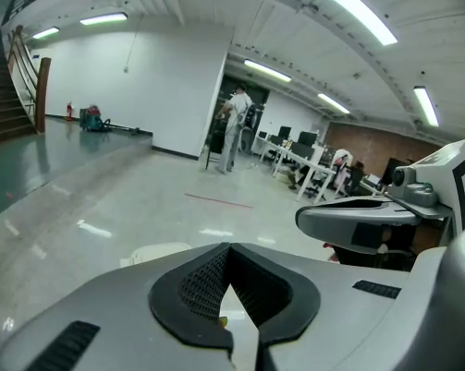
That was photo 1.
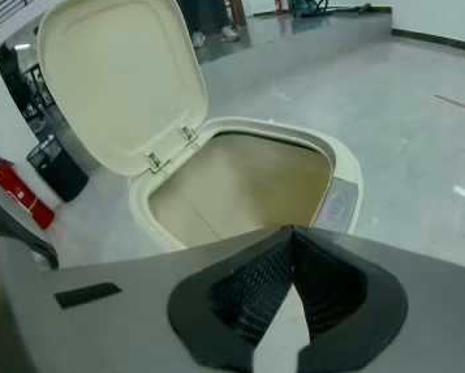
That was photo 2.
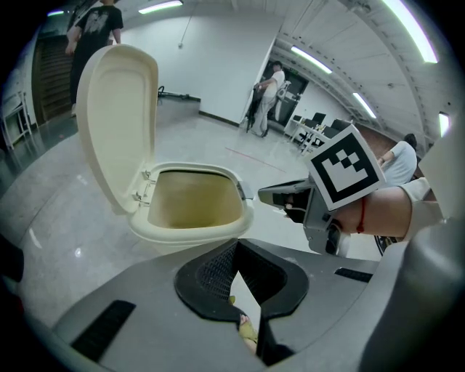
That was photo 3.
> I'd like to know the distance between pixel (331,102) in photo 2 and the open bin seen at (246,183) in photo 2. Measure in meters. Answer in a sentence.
The real-world distance between pixel (331,102) in photo 2 and the open bin seen at (246,183) in photo 2 is approximately 0.79 m.
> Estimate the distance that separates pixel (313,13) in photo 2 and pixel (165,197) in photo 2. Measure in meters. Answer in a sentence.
The estimated distance from pixel (165,197) in photo 2 to pixel (313,13) in photo 2 is 2.89 m.
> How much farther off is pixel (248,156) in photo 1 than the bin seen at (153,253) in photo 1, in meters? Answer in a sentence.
From the viewpoint, pixel (248,156) in photo 1 is farther than the bin seen at (153,253) in photo 1 by approximately 4.19 m.
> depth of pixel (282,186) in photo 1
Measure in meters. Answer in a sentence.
The estimated depth of pixel (282,186) in photo 1 from the camera is 2.90 m.
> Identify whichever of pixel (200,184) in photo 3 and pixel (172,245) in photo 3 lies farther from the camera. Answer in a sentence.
Comparing pixel (200,184) in photo 3 with pixel (172,245) in photo 3, the object at greater depth is pixel (200,184) in photo 3.
